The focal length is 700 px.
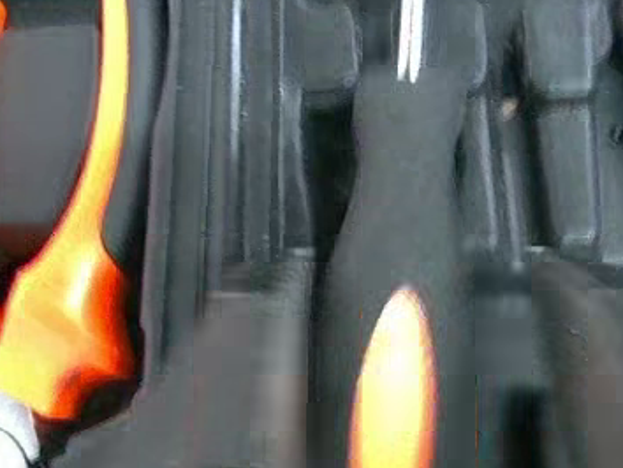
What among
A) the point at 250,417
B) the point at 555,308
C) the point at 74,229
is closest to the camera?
the point at 250,417

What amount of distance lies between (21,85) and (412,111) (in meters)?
0.074

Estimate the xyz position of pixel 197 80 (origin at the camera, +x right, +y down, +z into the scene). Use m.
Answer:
(-0.019, -0.026, 0.118)

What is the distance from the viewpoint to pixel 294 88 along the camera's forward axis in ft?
0.398

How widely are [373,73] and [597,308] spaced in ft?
0.196

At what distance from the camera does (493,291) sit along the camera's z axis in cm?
11.1

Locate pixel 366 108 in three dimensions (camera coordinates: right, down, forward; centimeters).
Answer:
(0.9, -2.1, 11.4)

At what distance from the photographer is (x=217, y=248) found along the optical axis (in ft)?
0.357

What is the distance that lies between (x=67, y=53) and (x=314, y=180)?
0.056 metres

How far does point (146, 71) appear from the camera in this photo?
0.123 metres

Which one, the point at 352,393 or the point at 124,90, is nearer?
the point at 352,393

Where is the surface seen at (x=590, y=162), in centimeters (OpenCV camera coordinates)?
(4.6, -1.2, 11.1)

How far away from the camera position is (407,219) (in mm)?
92

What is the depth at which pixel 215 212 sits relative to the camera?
111 millimetres

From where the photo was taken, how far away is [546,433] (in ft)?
0.279

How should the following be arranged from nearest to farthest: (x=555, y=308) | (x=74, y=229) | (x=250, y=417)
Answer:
1. (x=250, y=417)
2. (x=555, y=308)
3. (x=74, y=229)

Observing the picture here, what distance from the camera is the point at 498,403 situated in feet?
0.291

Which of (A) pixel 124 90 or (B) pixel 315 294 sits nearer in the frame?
(B) pixel 315 294

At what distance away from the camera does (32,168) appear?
0.127 meters

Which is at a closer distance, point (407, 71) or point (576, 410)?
point (576, 410)
